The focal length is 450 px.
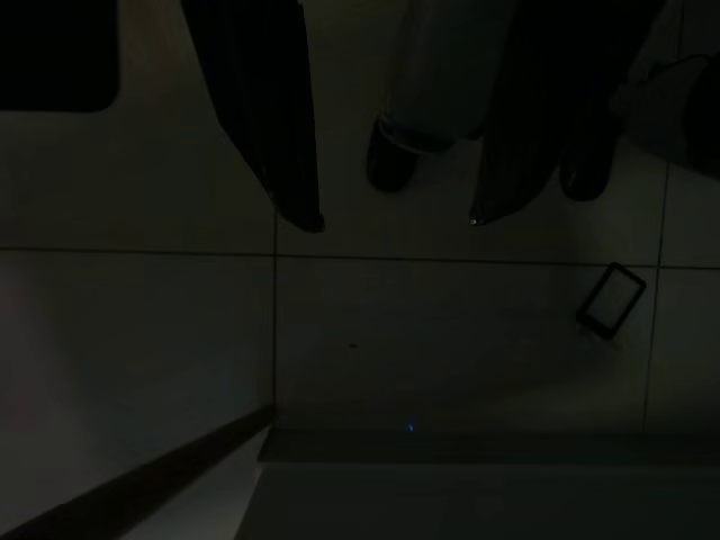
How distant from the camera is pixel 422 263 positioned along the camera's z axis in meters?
0.679

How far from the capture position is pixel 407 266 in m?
0.680

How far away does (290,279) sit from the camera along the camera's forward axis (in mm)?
684

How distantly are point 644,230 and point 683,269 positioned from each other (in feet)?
0.290

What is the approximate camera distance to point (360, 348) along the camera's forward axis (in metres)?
0.696

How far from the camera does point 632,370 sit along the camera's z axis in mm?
696

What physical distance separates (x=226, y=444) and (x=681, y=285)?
703mm

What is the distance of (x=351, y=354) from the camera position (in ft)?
2.286

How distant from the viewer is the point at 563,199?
2.196 ft

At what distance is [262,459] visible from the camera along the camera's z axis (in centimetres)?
61.9

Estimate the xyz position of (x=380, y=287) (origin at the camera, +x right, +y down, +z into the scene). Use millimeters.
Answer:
(29, 15, 684)

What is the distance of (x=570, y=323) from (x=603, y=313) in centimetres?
5.3

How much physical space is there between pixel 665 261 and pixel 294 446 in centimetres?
63.2

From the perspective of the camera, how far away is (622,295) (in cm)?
68.3

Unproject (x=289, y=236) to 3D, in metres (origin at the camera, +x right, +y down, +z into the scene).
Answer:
(-0.110, -0.062, 0.677)

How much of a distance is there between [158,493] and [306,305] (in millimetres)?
337

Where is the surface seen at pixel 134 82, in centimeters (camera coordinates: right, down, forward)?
(-34.0, -29.2, 65.8)

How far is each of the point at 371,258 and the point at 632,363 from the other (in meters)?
0.444
